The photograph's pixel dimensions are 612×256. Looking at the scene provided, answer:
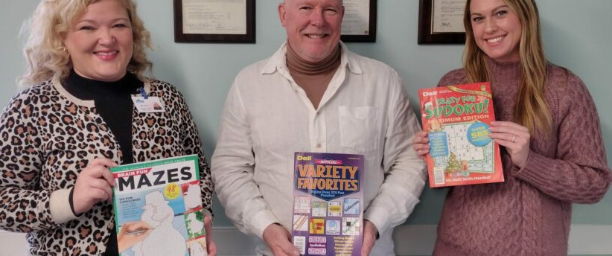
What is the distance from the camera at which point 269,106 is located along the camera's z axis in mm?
1768

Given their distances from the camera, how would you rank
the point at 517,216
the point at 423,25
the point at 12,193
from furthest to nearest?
the point at 423,25
the point at 517,216
the point at 12,193

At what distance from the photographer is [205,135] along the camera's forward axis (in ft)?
7.16

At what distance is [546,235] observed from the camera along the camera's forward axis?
1.61m

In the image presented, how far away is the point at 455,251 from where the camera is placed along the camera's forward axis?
172 centimetres

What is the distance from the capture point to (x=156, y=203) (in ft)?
4.56

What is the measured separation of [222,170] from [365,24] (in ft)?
3.13

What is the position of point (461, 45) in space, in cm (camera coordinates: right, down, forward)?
(75, -40, 217)

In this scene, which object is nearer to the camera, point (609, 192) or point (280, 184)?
point (280, 184)

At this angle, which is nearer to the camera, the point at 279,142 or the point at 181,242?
the point at 181,242

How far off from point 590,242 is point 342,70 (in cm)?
159

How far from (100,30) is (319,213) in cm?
95

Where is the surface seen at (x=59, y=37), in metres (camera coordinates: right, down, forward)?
(-0.80, -0.30, 1.45)

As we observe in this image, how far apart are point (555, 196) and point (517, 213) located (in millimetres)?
137

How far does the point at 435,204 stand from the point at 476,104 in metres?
0.82

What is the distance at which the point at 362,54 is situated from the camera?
216 cm

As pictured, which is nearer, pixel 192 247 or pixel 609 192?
pixel 192 247

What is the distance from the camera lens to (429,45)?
2.16 meters

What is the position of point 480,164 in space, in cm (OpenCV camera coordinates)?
(61, 13, 157)

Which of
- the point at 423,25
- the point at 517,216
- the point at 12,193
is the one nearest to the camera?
the point at 12,193

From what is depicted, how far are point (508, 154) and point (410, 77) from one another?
2.25 ft

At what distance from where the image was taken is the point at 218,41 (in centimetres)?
209

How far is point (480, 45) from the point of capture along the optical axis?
1.64 m
